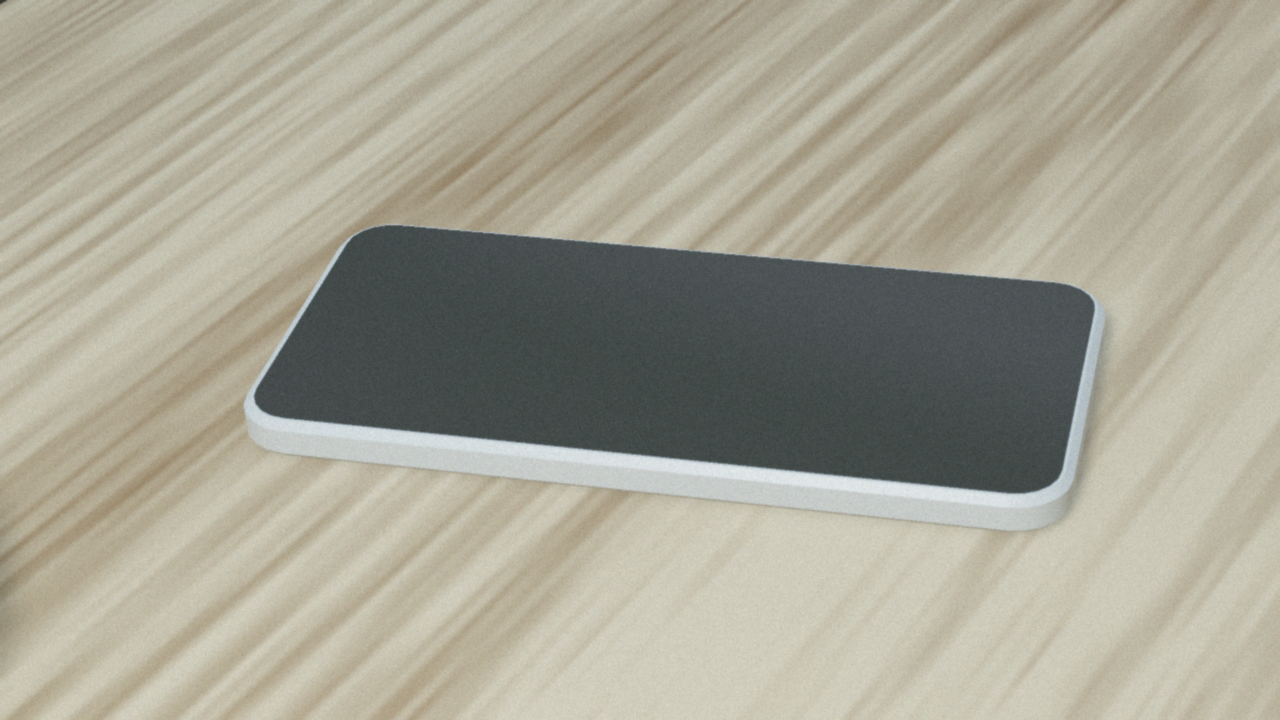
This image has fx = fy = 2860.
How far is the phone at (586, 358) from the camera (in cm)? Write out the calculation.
Actual size ≈ 15.6 cm
Edges: (289, 327), (1089, 413)
Apparent size = √((1089 - 289)² + (413 - 327)²) = 805 px
Distance = focal length × actual size / apparent size = 2860 × 15.6 / 805 = 55.4 cm
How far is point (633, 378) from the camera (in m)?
0.540
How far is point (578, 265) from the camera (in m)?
0.576
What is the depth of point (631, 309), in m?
0.561
